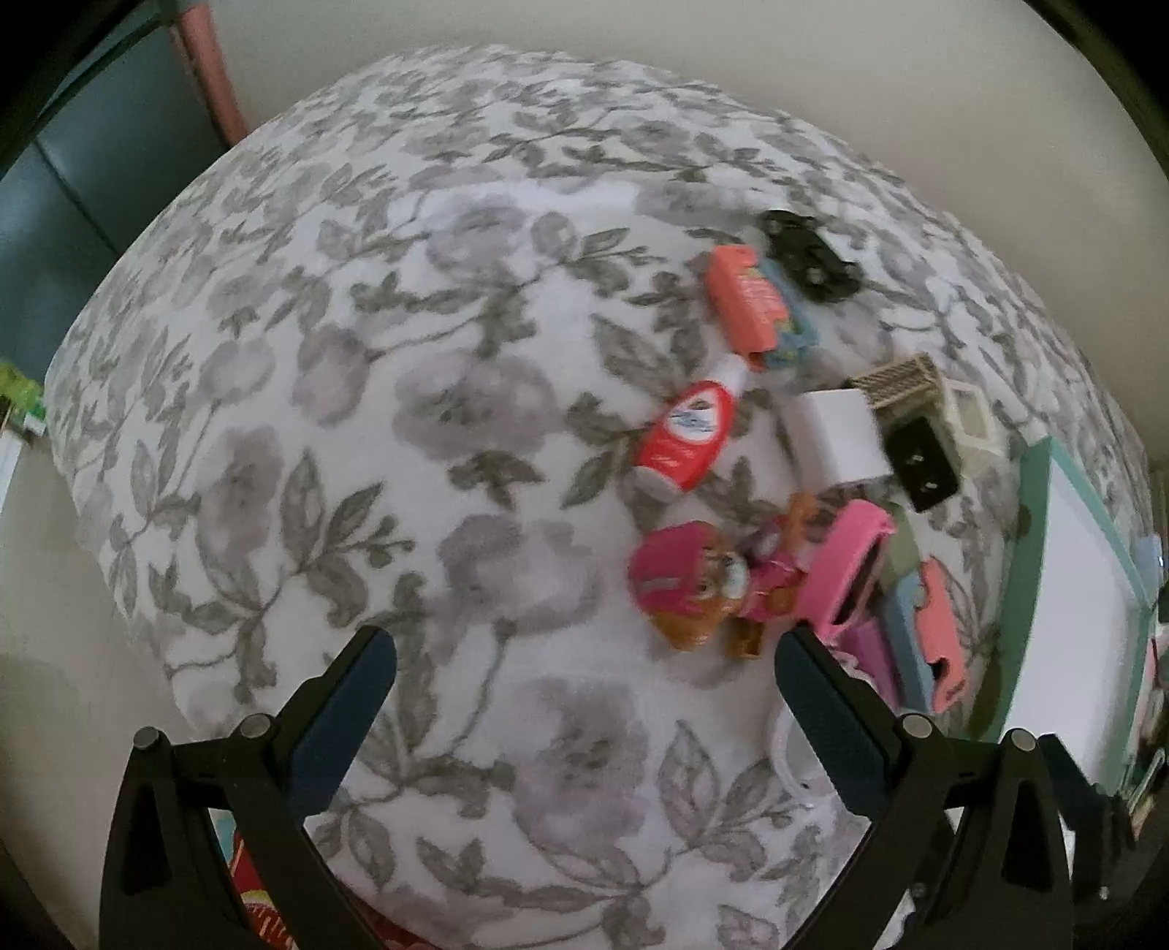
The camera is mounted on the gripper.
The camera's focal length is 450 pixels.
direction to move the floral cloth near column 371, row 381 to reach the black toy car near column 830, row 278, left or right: right
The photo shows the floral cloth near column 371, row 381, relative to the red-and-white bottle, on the left.
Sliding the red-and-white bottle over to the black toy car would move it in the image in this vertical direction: up.
